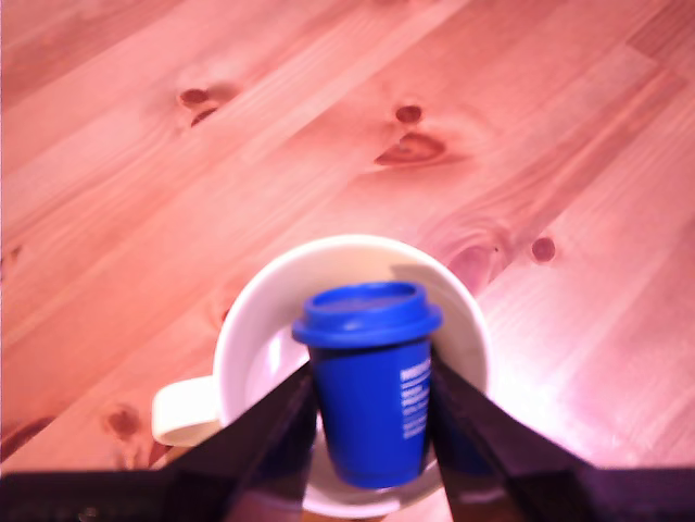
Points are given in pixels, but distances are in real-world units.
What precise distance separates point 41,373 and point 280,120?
0.182 m

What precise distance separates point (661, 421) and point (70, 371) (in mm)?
264

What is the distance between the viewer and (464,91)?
0.294m

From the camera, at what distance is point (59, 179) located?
0.921ft

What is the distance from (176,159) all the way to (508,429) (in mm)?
249

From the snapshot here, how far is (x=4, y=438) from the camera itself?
0.715 feet

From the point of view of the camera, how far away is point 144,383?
0.226 meters

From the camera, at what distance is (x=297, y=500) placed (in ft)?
0.337

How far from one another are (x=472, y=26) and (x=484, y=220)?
146mm

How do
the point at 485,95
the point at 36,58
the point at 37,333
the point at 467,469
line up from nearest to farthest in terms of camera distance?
the point at 467,469 < the point at 37,333 < the point at 485,95 < the point at 36,58

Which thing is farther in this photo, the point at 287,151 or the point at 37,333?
the point at 287,151

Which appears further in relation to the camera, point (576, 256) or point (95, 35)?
point (95, 35)

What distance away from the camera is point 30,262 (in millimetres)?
258

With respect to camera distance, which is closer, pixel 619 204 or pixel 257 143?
pixel 619 204

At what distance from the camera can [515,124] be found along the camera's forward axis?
281 millimetres

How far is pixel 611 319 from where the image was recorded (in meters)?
0.228

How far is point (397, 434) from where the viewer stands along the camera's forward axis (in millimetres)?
108

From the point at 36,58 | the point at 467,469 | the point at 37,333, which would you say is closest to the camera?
the point at 467,469

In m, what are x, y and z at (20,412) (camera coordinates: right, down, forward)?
(-0.150, 0.067, 0.223)

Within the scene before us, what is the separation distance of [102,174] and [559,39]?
28.8 cm

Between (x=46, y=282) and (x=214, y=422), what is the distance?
0.499 ft

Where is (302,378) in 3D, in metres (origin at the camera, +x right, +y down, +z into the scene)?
(-0.011, 0.027, 0.115)

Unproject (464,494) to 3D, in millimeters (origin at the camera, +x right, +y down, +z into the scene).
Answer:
(22, 44, 94)
